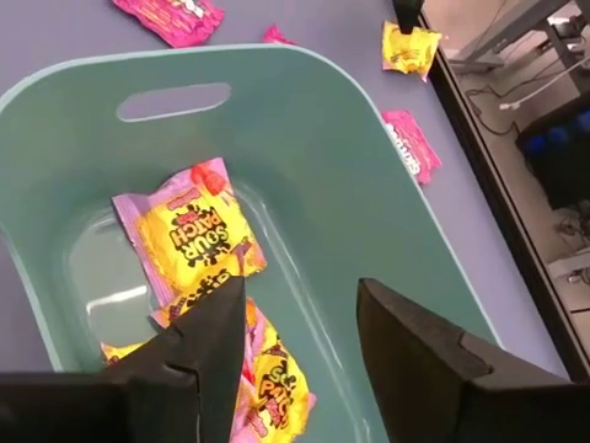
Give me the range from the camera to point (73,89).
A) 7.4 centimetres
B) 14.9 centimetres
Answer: B)
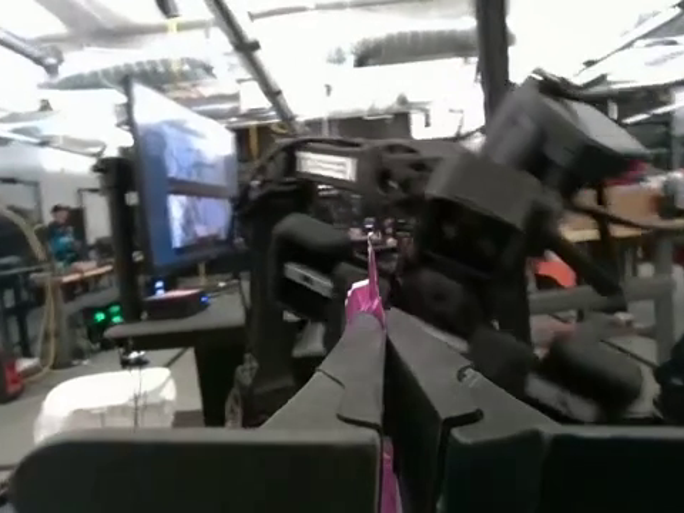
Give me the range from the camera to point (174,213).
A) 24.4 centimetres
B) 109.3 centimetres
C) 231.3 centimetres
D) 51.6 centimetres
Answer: B)
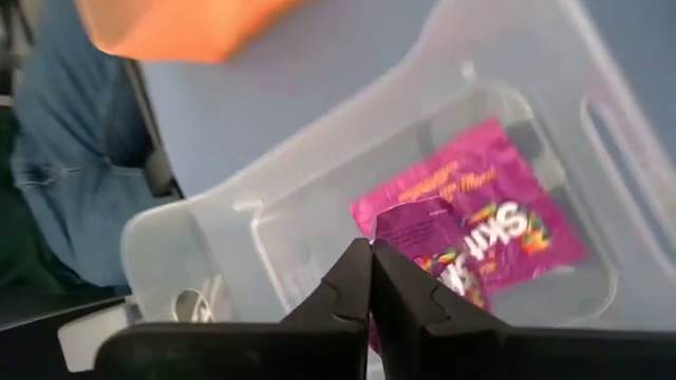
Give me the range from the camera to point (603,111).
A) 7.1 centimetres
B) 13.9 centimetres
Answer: B)
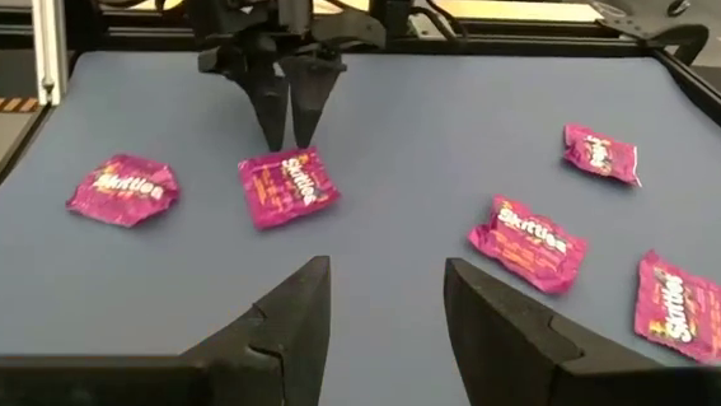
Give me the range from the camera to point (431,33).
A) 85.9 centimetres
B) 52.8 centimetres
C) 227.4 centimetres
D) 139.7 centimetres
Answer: B)
